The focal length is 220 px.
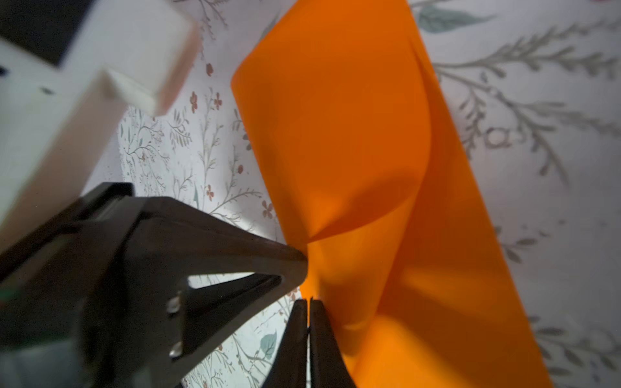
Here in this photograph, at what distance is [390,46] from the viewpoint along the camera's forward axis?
80 millimetres

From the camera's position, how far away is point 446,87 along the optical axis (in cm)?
7.2

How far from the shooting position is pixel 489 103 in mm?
66

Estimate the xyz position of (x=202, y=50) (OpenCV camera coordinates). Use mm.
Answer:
(-87, -106, 178)

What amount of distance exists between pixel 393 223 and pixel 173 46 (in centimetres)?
9.2

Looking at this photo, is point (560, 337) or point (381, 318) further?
point (381, 318)

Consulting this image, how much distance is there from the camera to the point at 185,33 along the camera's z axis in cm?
6.3

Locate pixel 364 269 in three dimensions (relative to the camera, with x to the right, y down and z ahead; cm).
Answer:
(2.5, 3.4, 9.6)

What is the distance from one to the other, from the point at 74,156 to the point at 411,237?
4.61 inches

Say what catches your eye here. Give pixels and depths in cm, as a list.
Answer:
- paper (335,134): 9.7 cm

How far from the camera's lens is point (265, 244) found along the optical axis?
0.357 feet

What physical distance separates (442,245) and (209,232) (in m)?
0.092

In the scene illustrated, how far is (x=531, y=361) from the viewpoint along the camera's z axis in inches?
2.60

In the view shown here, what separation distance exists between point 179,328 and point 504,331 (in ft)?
0.379

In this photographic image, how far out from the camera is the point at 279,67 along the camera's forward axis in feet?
0.373

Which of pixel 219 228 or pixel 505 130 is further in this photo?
pixel 219 228

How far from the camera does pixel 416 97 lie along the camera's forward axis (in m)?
0.077

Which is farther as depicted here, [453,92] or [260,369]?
[260,369]
